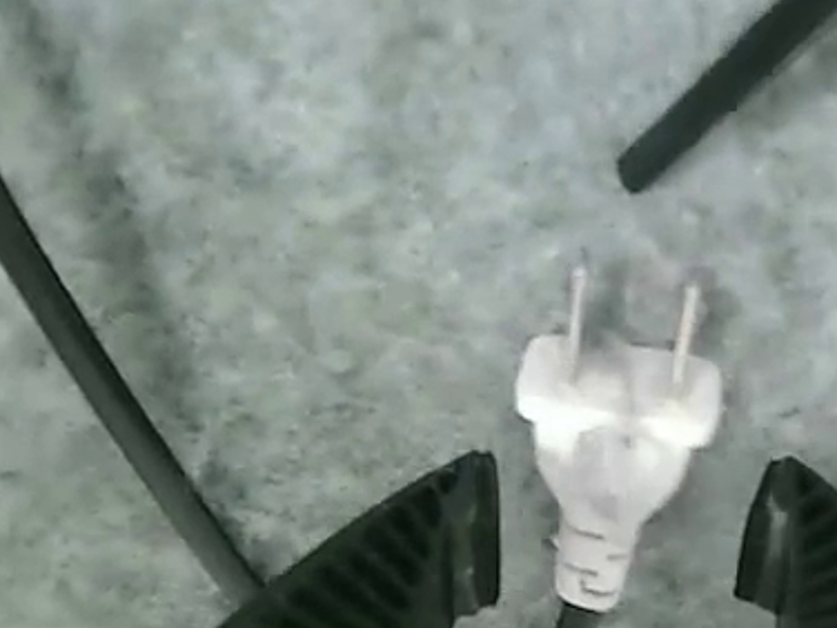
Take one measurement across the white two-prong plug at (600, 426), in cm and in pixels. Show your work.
Actual size ≈ 2.5 cm
Endpoints: (519, 379), (684, 475)
Size in the image = √((684 − 519)² + (475 − 379)²) = 191 px
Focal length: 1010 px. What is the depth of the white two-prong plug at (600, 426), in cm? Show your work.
Distance from the camera = focal length × actual size / size in the image = 1010 × 2.5 / 191 = 13.2 cm
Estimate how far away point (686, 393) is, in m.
0.13
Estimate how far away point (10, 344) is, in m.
0.13
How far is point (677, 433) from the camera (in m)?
0.13
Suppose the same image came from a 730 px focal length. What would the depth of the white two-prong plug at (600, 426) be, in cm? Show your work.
Distance from the camera = focal length × actual size / size in the image = 730 × 2.5 / 191 = 9.6 cm
